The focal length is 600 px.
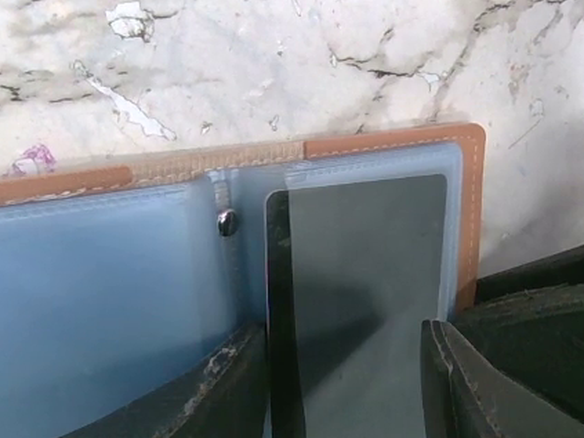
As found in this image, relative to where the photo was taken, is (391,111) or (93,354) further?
(391,111)

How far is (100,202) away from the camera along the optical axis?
0.126 meters

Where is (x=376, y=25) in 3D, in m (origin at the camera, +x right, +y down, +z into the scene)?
(0.022, -0.049, 0.155)

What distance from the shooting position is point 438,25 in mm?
164

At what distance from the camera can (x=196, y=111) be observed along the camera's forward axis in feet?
0.450

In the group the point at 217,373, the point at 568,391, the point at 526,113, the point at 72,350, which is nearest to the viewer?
the point at 217,373

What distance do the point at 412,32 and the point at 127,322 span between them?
0.103m

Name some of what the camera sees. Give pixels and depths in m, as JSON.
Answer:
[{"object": "marble table", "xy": [561, 44], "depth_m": 0.191}, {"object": "dark card", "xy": [354, 252], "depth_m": 0.153}, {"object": "card holder", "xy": [21, 307], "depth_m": 0.122}]

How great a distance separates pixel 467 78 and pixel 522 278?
0.206 ft

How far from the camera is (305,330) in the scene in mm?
150

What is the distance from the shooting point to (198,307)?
14.1cm

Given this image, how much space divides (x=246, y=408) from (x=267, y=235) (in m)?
0.040

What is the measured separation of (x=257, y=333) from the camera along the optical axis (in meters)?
0.134

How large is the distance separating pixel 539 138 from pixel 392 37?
0.232 ft

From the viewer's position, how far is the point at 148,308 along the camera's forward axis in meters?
0.135

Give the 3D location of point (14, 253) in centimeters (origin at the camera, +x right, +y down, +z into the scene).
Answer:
(-5.1, 0.7, 12.0)

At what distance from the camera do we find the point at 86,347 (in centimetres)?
13.0

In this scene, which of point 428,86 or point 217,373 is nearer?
point 217,373
